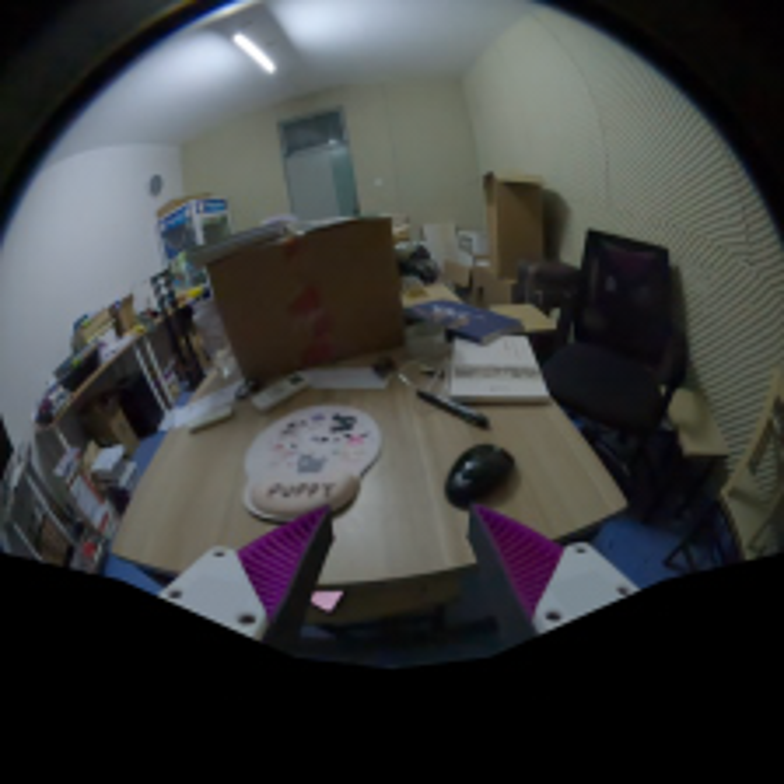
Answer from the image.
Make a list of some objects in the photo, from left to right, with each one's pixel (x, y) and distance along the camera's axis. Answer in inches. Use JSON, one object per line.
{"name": "white remote control", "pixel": [211, 418], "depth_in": 22.9}
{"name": "white remote control", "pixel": [281, 390], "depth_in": 24.5}
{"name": "white mouse pad", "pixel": [306, 453], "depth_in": 18.2}
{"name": "cardboard box", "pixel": [330, 292], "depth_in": 25.1}
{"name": "cardboard box", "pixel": [453, 274], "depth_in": 123.0}
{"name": "black pen", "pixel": [456, 407], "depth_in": 19.3}
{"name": "blue book", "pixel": [474, 323], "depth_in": 29.0}
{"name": "black computer mouse", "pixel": [477, 470], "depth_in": 13.5}
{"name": "cardboard box", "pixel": [488, 288], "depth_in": 94.7}
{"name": "white book", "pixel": [505, 369], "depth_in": 22.2}
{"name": "cardboard box", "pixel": [512, 204], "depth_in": 69.9}
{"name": "black office chair", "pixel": [624, 365], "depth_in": 39.1}

